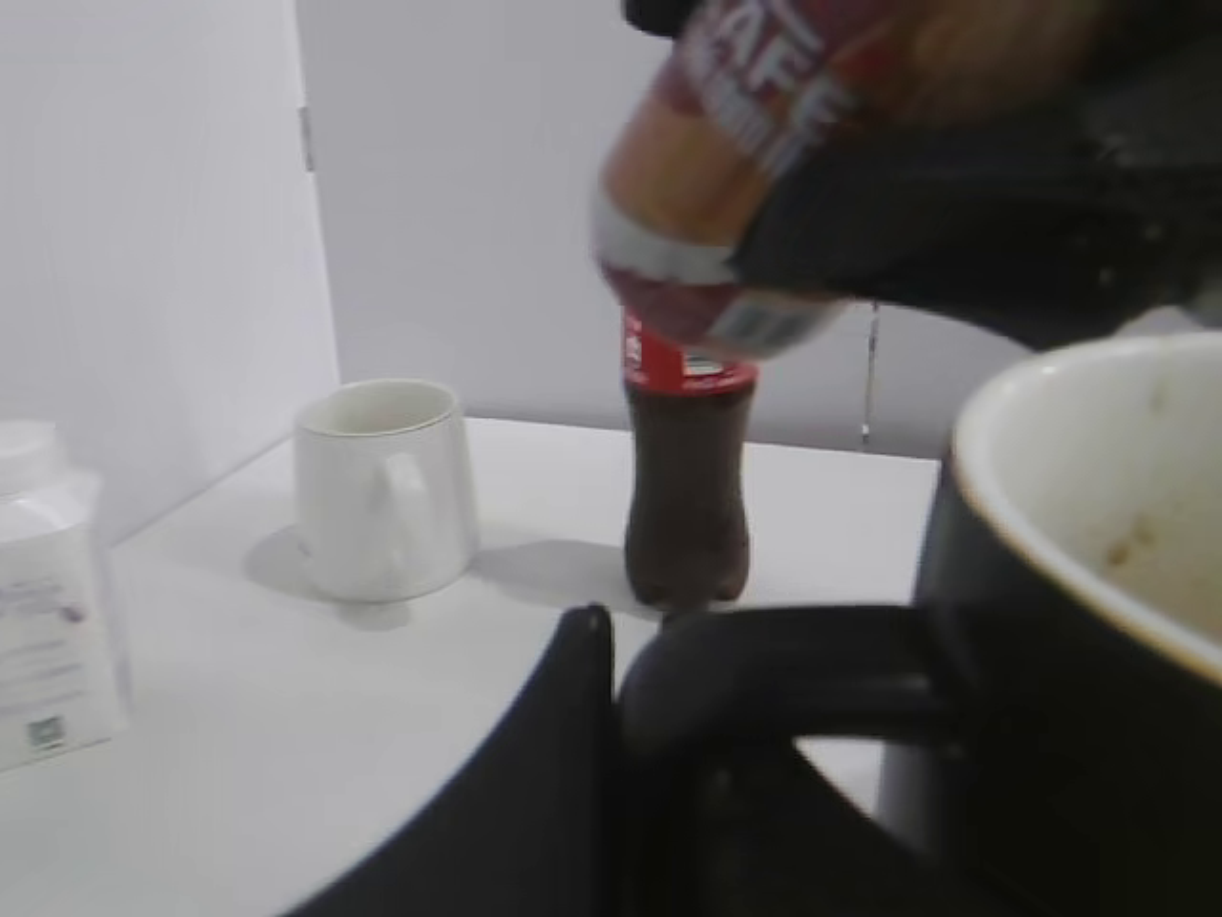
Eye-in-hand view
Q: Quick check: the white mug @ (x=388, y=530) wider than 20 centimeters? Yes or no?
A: No
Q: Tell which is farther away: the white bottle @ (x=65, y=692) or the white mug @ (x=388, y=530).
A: The white mug is the more distant one.
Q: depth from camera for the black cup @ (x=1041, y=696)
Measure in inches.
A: 2.8 inches, roughly.
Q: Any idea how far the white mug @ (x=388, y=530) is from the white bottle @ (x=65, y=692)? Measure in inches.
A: Close to 5.7 inches.
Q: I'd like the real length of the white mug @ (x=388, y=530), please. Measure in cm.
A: My estimate is 12.0 centimeters.
